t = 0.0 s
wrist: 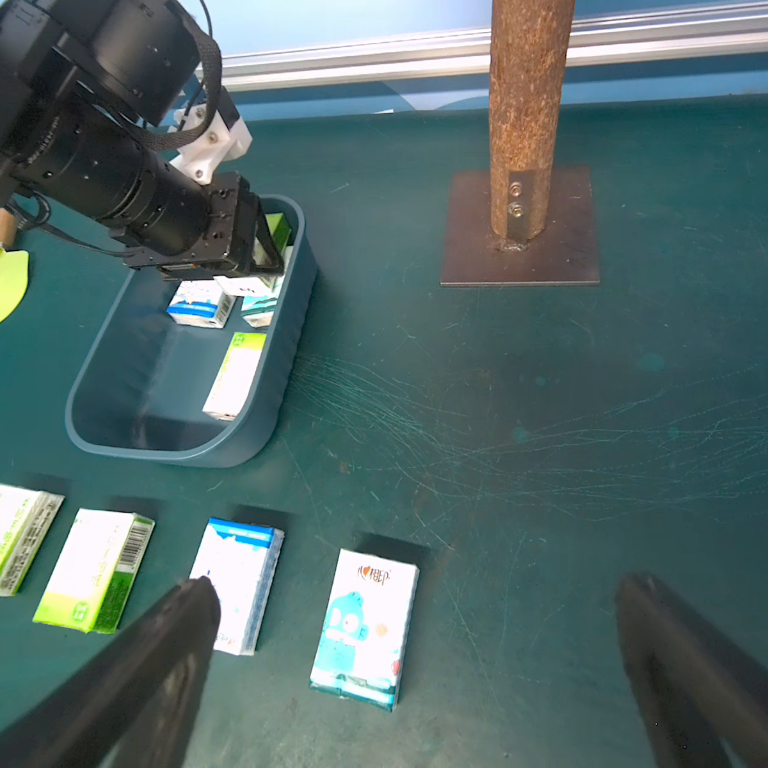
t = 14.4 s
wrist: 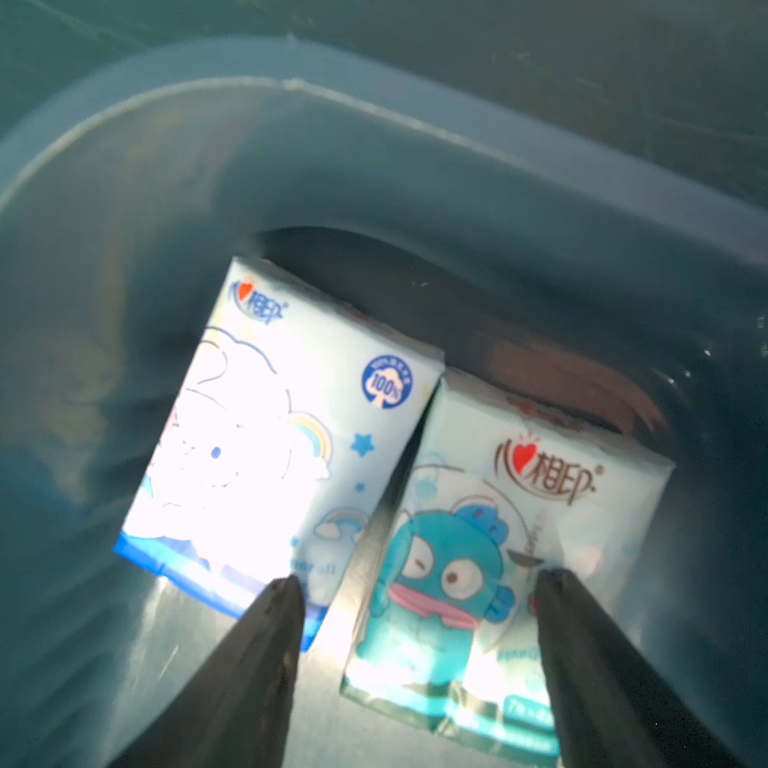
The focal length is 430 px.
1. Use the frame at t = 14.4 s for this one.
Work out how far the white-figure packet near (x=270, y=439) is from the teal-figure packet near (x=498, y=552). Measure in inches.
approx 2.0 inches
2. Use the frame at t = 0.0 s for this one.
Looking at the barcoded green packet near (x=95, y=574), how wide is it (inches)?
Somewhere near 2.3 inches.
